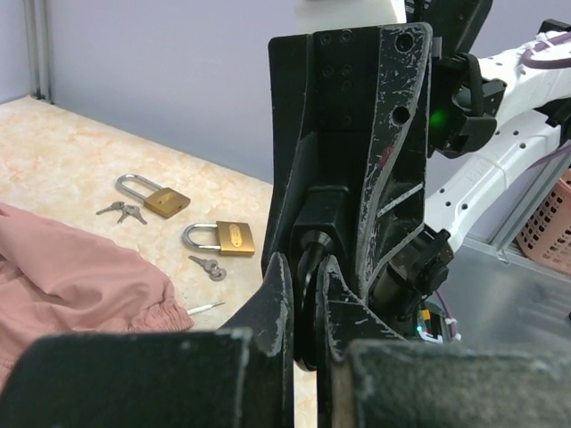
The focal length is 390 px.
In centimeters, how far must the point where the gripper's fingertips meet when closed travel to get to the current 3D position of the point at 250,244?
43.2

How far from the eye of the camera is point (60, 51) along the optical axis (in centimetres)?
80.7

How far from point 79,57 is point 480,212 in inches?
31.74

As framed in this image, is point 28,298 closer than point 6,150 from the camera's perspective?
Yes

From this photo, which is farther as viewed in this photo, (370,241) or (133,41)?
(133,41)

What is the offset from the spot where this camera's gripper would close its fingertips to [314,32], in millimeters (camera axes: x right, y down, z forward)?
(6, -110, 42)

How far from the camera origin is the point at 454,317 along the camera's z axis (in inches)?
22.83

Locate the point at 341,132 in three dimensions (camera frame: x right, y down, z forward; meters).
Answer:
(0.029, -0.043, 0.200)

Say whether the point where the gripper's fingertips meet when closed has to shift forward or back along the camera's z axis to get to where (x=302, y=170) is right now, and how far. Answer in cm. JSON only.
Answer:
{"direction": "forward", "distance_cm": 3.0}

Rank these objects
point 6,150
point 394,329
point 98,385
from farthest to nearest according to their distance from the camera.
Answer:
point 6,150, point 394,329, point 98,385

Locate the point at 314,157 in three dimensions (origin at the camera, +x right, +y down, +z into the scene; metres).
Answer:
(0.015, -0.029, 0.196)

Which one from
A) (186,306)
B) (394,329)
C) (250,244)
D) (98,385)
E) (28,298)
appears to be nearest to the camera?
(98,385)

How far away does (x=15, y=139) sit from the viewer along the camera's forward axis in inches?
25.91

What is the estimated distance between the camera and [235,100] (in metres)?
0.768

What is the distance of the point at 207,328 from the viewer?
0.264ft

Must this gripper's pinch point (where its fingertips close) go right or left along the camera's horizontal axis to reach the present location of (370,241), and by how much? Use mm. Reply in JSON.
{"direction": "right", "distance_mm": 26}

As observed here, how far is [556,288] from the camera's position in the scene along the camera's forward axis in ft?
2.379

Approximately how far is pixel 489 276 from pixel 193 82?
0.683 m

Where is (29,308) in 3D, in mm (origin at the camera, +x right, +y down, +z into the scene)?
(-253, 93, 394)

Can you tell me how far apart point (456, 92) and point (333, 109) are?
135mm

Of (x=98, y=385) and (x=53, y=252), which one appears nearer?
(x=98, y=385)

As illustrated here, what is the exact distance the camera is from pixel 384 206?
0.169 meters

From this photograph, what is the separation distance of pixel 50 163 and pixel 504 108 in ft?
2.106

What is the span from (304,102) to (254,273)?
0.394 meters

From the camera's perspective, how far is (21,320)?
0.380 m

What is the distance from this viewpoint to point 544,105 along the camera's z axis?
43.4 centimetres

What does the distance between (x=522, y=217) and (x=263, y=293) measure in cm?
81.9
